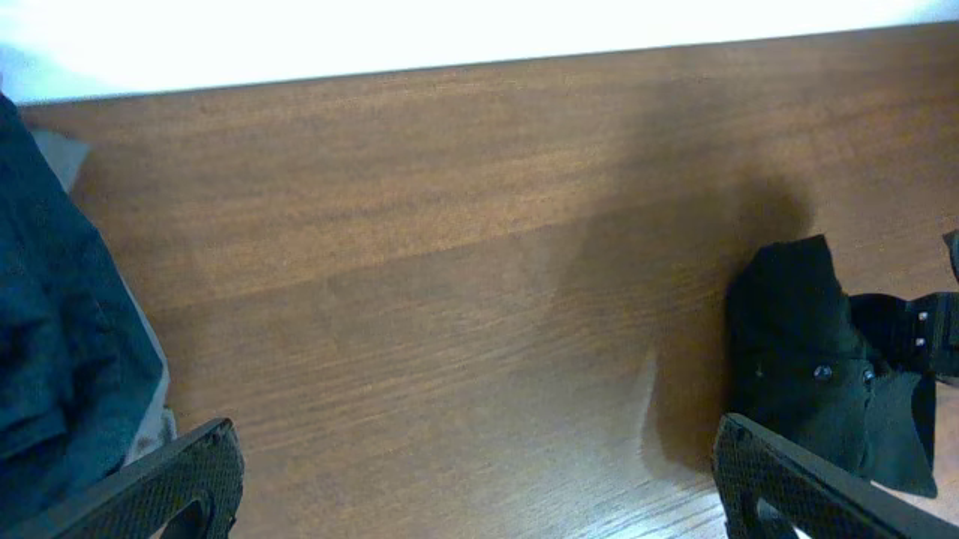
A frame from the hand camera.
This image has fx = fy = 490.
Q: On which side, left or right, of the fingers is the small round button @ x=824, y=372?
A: right
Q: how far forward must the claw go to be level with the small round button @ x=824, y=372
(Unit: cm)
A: 21 cm
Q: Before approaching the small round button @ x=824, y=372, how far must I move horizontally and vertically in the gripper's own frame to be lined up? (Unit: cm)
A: right by 25 cm, down by 15 cm
